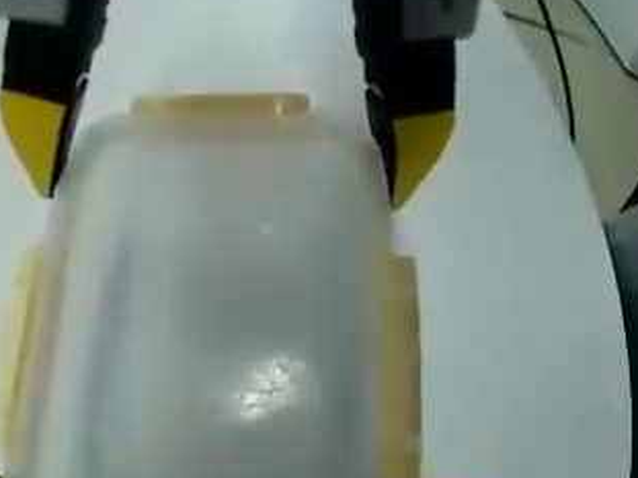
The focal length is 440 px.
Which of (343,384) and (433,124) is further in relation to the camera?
(343,384)

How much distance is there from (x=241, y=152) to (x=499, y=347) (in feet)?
0.488

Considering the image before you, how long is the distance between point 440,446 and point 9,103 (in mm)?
201

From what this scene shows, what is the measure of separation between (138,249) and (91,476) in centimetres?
8.8

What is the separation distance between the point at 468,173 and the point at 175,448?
0.658 feet

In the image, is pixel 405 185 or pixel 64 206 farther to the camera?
pixel 64 206

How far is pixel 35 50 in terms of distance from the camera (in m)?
0.083

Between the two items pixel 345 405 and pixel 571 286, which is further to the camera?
pixel 571 286

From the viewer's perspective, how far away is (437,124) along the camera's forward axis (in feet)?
0.402

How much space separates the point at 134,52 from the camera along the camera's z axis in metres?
0.253

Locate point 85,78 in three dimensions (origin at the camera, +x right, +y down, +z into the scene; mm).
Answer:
(-59, -45, 98)

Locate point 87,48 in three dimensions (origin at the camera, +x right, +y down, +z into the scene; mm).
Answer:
(-54, -49, 89)

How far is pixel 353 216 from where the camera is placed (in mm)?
180

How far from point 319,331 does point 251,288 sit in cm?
2.9

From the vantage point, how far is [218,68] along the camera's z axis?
249 mm

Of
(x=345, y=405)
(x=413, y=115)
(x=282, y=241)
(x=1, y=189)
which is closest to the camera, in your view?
(x=413, y=115)

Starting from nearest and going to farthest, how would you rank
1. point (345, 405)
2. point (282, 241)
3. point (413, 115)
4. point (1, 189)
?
point (413, 115) < point (345, 405) < point (282, 241) < point (1, 189)

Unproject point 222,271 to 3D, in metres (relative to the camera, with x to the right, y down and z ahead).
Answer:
(-0.036, 0.012, 0.158)

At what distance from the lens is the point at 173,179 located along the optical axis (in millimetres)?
172

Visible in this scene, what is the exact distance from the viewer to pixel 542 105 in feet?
0.900

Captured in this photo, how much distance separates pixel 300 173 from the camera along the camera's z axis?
7.24 inches

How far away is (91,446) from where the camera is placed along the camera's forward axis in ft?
0.390

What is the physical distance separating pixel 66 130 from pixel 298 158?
4.05 inches
